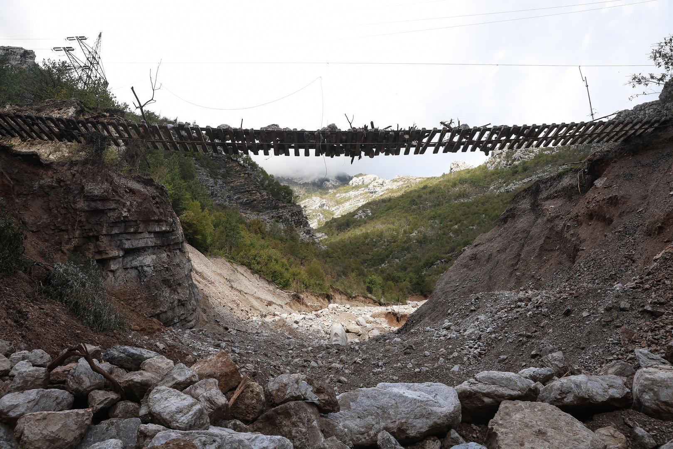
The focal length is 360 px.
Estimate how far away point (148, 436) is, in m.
2.63
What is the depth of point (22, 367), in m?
3.15
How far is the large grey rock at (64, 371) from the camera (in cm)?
320.9
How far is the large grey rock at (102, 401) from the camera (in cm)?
301.4
